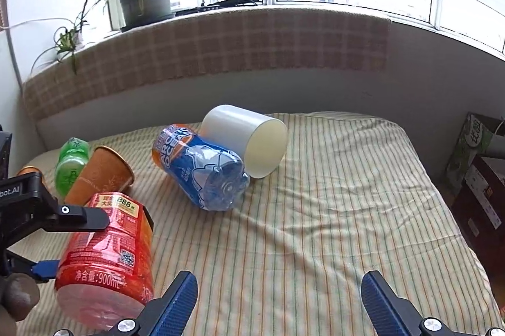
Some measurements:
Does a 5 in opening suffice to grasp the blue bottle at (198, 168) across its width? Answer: Yes
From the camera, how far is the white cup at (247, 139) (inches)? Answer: 9.9 in
